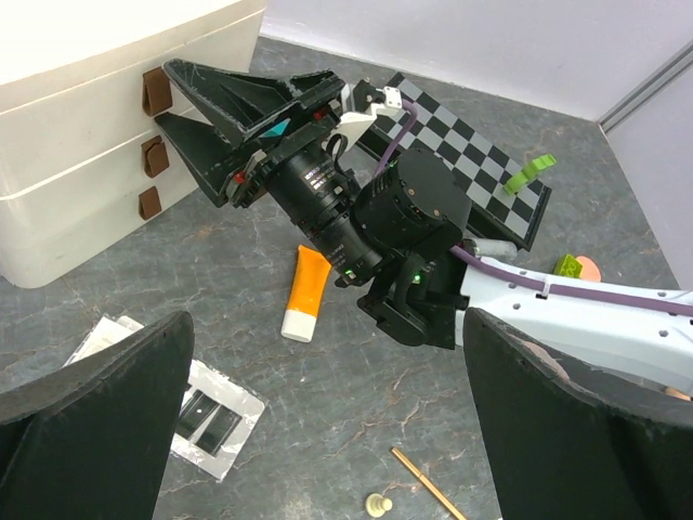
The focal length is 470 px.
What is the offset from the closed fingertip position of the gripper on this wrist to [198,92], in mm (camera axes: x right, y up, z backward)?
(-95, 134, -169)

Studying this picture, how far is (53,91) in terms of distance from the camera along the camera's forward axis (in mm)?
277

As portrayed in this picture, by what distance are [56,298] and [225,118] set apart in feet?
0.87

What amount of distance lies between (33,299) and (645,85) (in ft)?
3.67

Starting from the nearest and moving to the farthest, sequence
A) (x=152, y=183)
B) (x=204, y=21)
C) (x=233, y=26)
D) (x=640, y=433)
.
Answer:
(x=640, y=433) < (x=204, y=21) < (x=233, y=26) < (x=152, y=183)

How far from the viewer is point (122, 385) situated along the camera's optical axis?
96 millimetres

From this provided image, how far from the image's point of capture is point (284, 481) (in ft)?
1.45

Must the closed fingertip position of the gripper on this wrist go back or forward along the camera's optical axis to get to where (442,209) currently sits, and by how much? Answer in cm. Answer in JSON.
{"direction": "forward", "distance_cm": 16.5}

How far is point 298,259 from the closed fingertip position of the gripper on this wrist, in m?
0.42

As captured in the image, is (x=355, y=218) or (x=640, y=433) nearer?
(x=640, y=433)

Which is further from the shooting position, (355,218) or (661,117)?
(661,117)

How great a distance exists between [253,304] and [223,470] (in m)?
0.17

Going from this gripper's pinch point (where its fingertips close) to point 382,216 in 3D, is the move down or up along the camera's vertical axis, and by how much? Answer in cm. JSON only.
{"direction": "up", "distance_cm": 4.9}

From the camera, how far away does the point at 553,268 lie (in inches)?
29.17

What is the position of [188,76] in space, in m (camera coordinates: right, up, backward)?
(-0.109, 0.127, -0.319)

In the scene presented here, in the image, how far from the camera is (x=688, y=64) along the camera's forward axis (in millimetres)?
902

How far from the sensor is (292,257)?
56.2 cm

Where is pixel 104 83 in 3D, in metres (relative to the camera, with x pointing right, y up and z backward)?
(-0.162, 0.117, -0.305)

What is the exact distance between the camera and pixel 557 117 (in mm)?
967

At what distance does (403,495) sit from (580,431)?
0.45 m

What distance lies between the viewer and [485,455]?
538 mm

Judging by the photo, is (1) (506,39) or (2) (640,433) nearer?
(2) (640,433)

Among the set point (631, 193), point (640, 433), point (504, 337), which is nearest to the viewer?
point (640, 433)

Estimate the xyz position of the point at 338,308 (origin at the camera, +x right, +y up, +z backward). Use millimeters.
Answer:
(-10, -57, -554)

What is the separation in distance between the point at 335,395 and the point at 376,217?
249mm

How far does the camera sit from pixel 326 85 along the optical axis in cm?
35.2

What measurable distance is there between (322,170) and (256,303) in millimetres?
213
